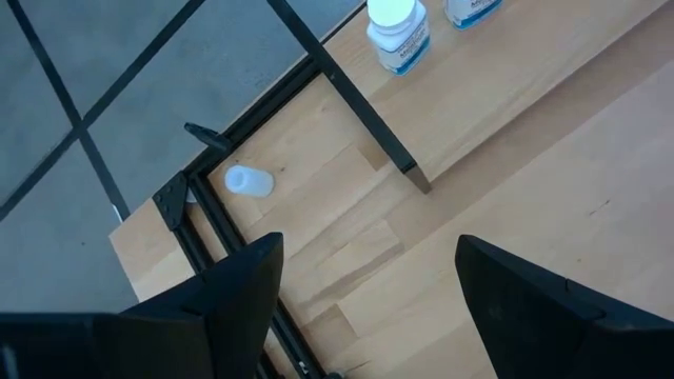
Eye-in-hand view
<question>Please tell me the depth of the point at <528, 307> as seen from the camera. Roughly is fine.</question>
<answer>~0.07 m</answer>
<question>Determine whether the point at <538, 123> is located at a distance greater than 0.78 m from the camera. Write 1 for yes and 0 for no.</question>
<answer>0</answer>
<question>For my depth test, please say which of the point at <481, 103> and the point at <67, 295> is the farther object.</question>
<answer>The point at <67, 295></answer>
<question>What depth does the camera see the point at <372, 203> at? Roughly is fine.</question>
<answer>~0.40 m</answer>
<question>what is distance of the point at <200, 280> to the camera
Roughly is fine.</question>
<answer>~0.07 m</answer>
